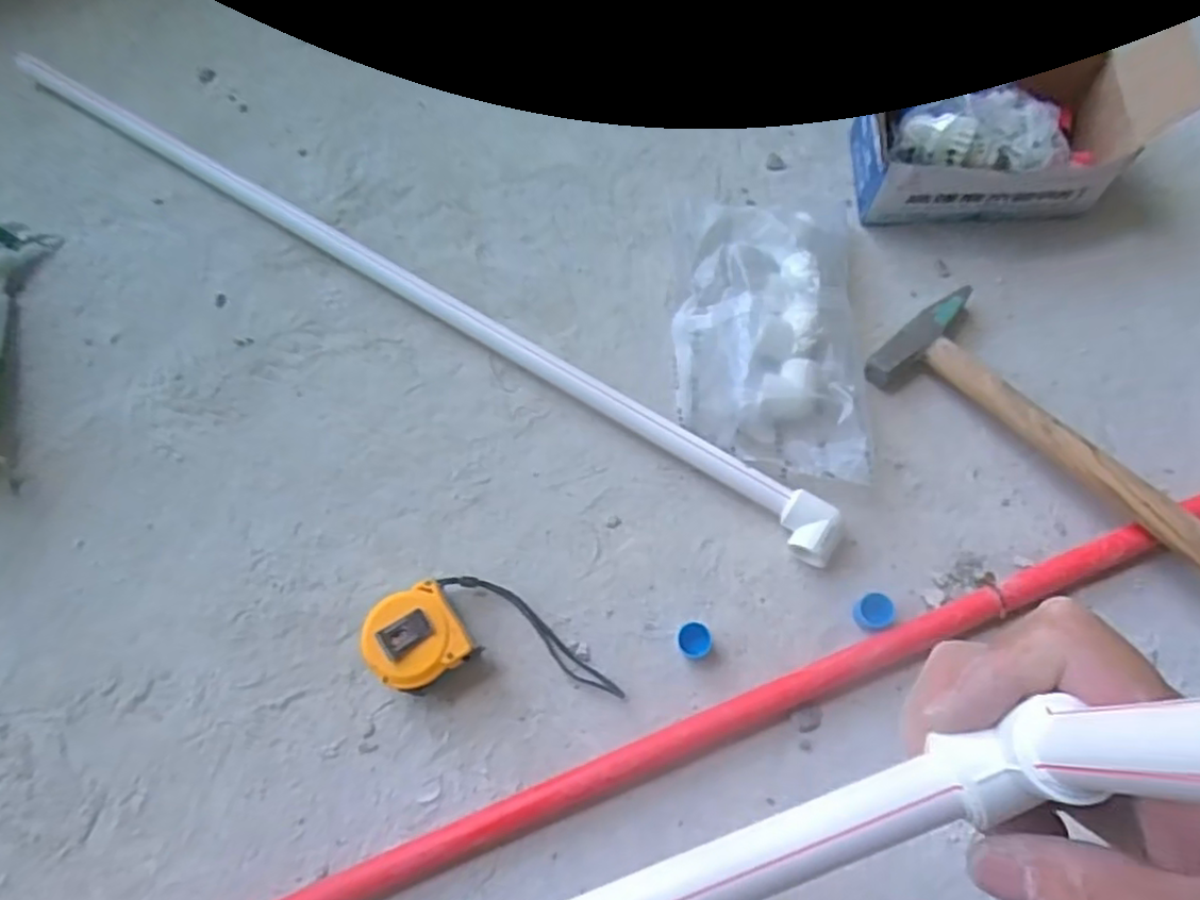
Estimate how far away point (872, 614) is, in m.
0.473
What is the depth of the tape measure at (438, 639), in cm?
47.8
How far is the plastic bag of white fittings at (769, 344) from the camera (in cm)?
53.6
